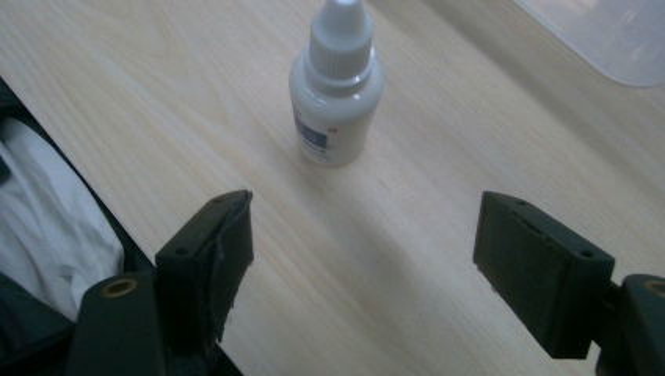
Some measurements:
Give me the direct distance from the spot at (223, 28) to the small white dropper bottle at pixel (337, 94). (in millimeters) 101 millimeters
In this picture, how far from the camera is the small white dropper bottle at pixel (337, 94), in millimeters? 101 millimeters
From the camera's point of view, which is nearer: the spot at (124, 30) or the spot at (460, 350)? the spot at (460, 350)
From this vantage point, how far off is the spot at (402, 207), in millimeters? 151 millimeters
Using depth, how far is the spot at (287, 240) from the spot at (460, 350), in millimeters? 84 millimeters
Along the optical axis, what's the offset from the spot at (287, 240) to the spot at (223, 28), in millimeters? 23 millimeters
